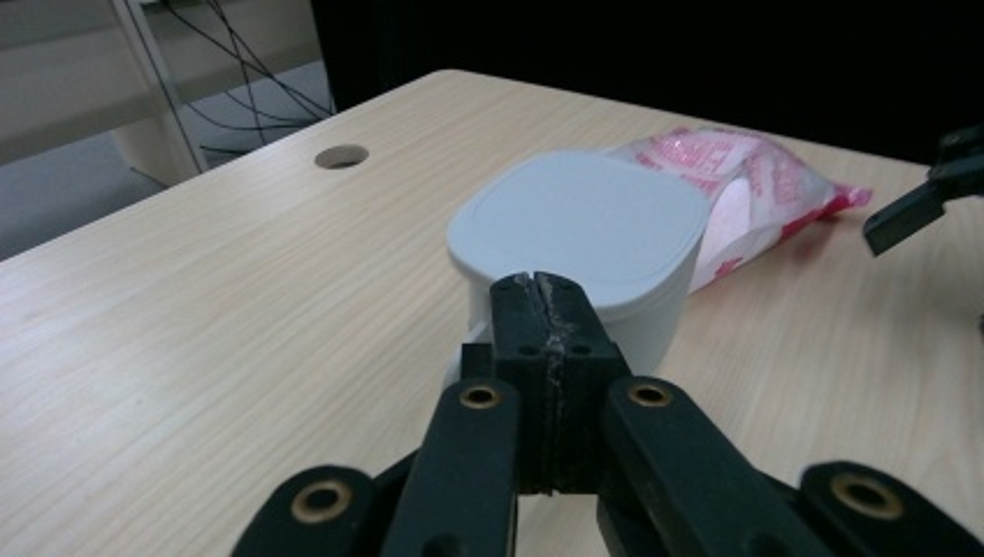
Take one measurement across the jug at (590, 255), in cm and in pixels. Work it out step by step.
Physical size: about 8.1 cm
Edge pixels: (449, 229), (693, 275)
Apparent size = sqrt((693 - 449)^2 + (275 - 229)^2) = 248 px
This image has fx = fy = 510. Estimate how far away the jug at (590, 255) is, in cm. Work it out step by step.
Depth = focal length * physical size / apparent size = 510 * 8.1 / 248 = 16.7 cm
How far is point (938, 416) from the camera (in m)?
0.236
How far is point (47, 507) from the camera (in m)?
0.214
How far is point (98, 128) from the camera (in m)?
1.388
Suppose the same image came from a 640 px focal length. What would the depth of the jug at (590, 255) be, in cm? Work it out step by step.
Depth = focal length * physical size / apparent size = 640 * 8.1 / 248 = 20.9 cm
